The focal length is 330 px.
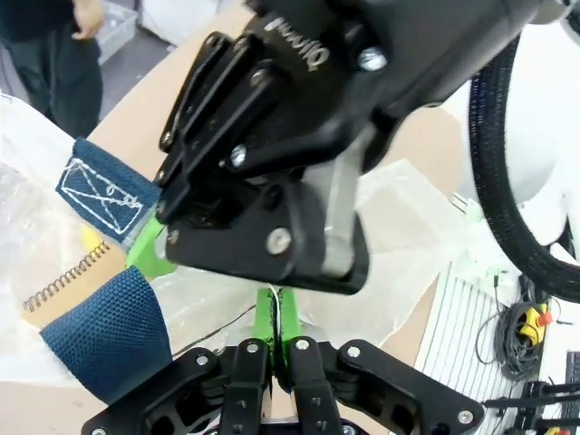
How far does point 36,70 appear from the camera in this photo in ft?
1.908

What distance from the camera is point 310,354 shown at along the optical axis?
0.327 feet

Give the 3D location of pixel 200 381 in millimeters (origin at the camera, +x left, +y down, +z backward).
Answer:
(28, 50, -92)

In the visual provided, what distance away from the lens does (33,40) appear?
18.95 inches

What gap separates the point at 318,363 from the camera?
0.095 m

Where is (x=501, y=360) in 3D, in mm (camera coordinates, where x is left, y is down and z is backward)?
(-544, 355, -665)

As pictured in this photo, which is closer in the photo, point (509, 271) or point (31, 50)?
point (31, 50)

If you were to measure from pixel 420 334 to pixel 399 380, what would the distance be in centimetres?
44.7

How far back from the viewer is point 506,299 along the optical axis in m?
0.736

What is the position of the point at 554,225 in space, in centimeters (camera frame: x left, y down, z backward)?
(-55.6, 0.7, -53.0)

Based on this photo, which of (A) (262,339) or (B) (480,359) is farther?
(B) (480,359)

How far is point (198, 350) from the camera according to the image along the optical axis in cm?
10.4

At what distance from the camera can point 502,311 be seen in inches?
28.42

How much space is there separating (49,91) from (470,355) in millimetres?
1280

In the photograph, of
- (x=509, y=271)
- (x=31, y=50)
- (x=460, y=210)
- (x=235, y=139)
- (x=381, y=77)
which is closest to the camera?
(x=381, y=77)

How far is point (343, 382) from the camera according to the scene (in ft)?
0.324

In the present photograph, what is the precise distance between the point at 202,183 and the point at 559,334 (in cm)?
108.4

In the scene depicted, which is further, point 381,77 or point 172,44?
point 172,44

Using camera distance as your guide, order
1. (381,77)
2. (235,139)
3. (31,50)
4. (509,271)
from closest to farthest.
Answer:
(381,77) → (235,139) → (31,50) → (509,271)

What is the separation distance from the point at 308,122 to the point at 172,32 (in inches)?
74.27

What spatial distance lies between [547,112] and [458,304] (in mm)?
876

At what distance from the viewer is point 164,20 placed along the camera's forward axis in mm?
1470

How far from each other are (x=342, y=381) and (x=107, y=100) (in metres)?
1.726
